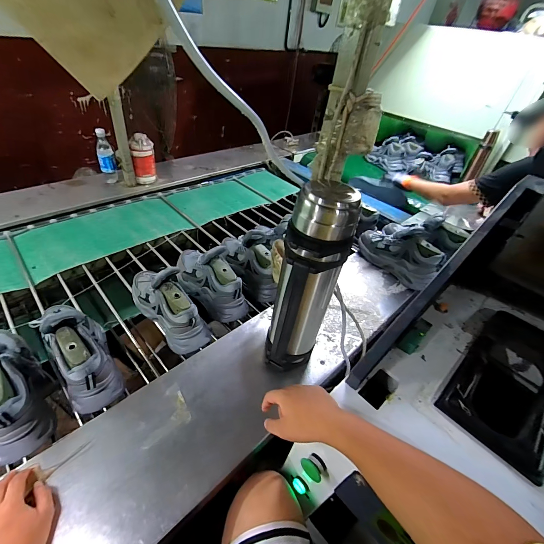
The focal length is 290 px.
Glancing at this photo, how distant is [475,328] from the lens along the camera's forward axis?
2.034ft

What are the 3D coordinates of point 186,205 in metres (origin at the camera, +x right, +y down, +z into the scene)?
(-0.374, -0.286, 1.244)

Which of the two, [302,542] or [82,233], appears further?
[82,233]

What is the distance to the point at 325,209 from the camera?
44.3 centimetres

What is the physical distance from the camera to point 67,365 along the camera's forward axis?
1.693 feet

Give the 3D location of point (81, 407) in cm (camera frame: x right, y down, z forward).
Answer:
(-37.4, 26.6, 53.6)

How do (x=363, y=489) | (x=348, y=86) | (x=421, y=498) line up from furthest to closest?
(x=348, y=86) → (x=363, y=489) → (x=421, y=498)

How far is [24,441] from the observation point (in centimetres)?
46.6

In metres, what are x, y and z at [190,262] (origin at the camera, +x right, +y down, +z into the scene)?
(-0.243, -0.026, 0.839)

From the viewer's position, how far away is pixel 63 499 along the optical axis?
0.431 meters

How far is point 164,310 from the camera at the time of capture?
0.657 m

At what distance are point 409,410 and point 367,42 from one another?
0.549 metres

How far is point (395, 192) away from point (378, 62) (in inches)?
37.56

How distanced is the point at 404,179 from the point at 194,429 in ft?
4.516

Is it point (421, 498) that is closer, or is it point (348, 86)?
point (421, 498)

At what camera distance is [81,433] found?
0.498 meters

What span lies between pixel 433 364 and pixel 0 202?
1438 mm

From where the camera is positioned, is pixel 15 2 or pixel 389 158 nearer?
pixel 15 2

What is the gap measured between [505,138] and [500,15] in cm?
84.5

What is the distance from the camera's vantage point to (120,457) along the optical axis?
18.82 inches

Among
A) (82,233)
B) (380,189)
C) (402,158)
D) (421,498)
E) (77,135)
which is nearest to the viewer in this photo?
(421,498)

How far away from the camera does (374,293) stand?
900mm

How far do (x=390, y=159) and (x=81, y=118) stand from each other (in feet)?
7.109
